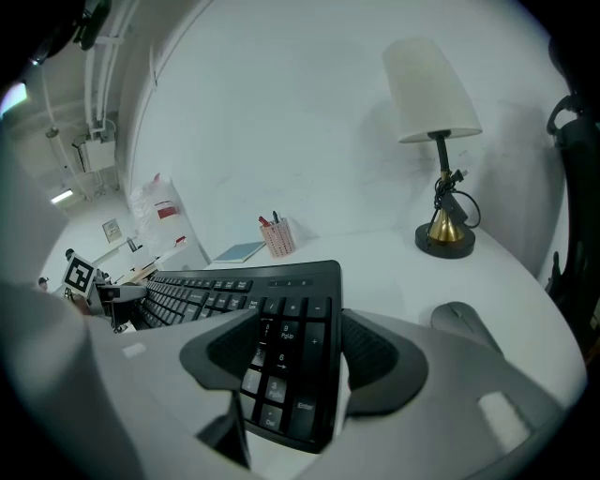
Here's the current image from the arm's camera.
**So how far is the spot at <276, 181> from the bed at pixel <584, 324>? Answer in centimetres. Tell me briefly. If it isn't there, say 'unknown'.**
unknown

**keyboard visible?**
Yep.

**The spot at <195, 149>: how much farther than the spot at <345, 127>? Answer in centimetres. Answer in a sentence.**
How much farther the spot at <195, 149> is than the spot at <345, 127> from the camera: 22.8 centimeters.

